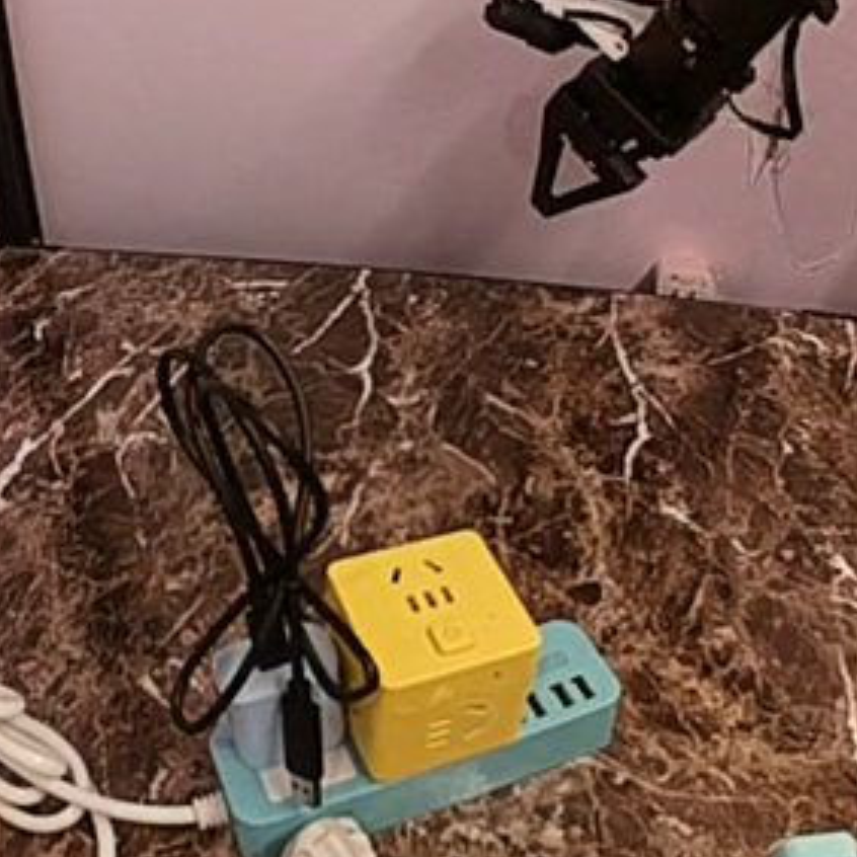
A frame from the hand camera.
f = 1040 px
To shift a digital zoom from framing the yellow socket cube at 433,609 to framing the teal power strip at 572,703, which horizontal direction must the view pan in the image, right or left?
Right
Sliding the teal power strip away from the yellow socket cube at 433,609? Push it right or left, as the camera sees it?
Right
